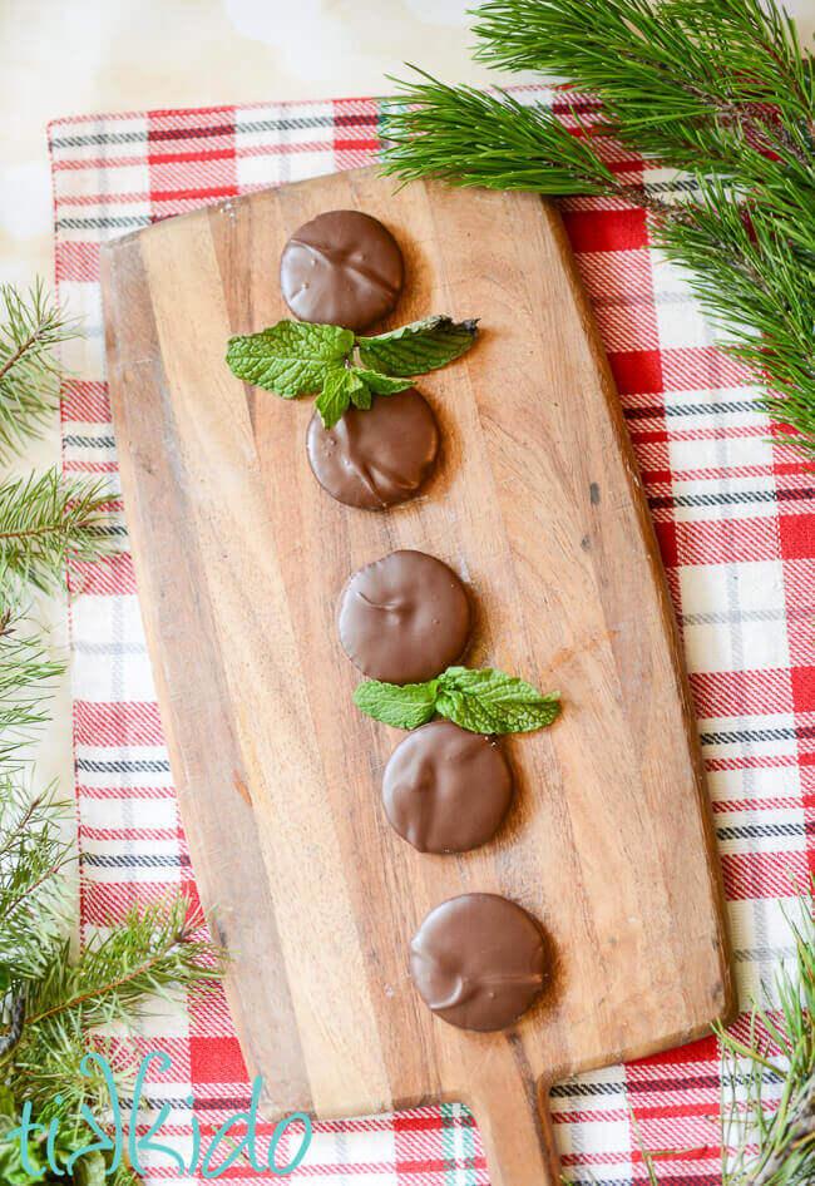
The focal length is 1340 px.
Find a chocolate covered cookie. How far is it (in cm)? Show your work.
Location: (479, 962)
Endpoints: (425, 919), (532, 1003)
Span in the image = sqrt((532 - 425)**2 + (1003 - 919)**2) = 136 px
Real span ~ 4.4 cm
Distance from the camera = focal length * real span / span in the image = 1340 * 4.4 / 136 = 43.4 cm
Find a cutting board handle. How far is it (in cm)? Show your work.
Location: (514, 1122)
Endpoints: (508, 1036), (532, 1185)
Span in the image = sqrt((532 - 508)**2 + (1185 - 1036)**2) = 151 px
Real span ~ 5.0 cm
Distance from the camera = focal length * real span / span in the image = 1340 * 5.0 / 151 = 44.4 cm
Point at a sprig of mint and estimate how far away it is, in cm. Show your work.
Location: (335, 364)
Endpoints: (232, 369), (468, 349)
Span in the image = sqrt((468 - 232)**2 + (369 - 349)**2) = 237 px
Real span ~ 7.9 cm
Distance from the camera = focal length * real span / span in the image = 1340 * 7.9 / 237 = 44.7 cm
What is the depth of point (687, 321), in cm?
47.1
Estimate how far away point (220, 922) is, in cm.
45.5
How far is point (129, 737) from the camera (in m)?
0.478
